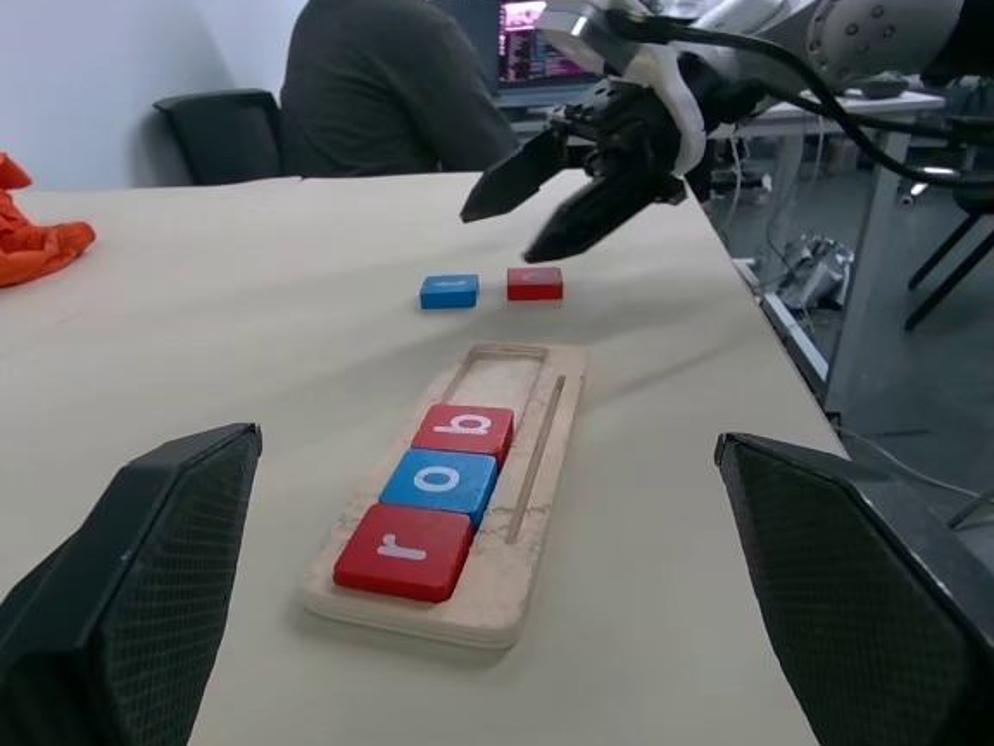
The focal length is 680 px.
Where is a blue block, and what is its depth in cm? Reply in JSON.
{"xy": [451, 482], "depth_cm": 19.9}
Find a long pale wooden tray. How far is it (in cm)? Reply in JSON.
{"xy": [535, 380], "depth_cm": 26.6}
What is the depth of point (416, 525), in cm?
18.2
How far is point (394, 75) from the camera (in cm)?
101.9
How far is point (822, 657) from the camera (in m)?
0.075
